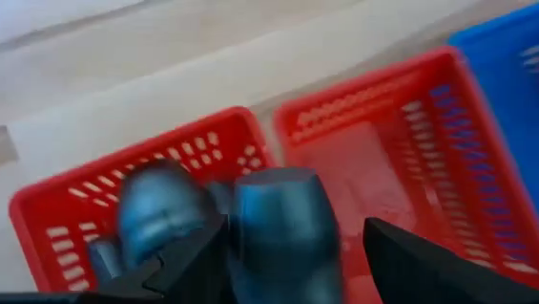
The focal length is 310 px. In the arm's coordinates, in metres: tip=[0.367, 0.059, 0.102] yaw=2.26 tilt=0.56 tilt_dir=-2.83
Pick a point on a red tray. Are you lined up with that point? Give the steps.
Red tray: pixel (63, 209)
Where the gripper would land: (297, 229)
Gap right in the picture ≈ -0.100 m
Gap up in the picture ≈ 0.009 m
Picture right, in the arm's axes = (cos(yaw), sin(yaw)) = (cos(2.26), sin(2.26)) = (-0.636, 0.772)
Picture up, in the arm's axes = (-sin(yaw), cos(yaw)) = (-0.772, -0.636)
Move = gap right × picture right + gap up × picture up = -0.100 × (-0.636, 0.772) + 0.009 × (-0.772, -0.636) = (0.057, -0.083) m
Goal = tip + move = (0.367, 0.059) + (0.057, -0.083) = (0.424, -0.024) m
Distance to move = √(0.057² + (-0.083)²) = 0.101 m
Lined up (within 0.02 m)? 0.101 ≥ 0.02, so no
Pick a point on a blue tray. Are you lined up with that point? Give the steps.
Blue tray: pixel (515, 47)
Where the gripper would land: (297, 229)
Gap right in the picture ≈ 0.182 m
Gap up in the picture ≈ 0.125 m
Picture right, in the arm's axes = (cos(yaw), sin(yaw)) = (cos(2.26), sin(2.26)) = (-0.636, 0.772)
Picture up, in the arm's axes = (-sin(yaw), cos(yaw)) = (-0.772, -0.636)
Move = gap right × picture right + gap up × picture up = 0.182 × (-0.636, 0.772) + 0.125 × (-0.772, -0.636) = (-0.212, 0.061) m
Goal = tip + move = (0.367, 0.059) + (-0.212, 0.061) = (0.155, 0.120) m
Distance to move = √((-0.212)² + 0.061²) = 0.221 m
Lined up (within 0.02 m)? 0.221 ≥ 0.02, so no
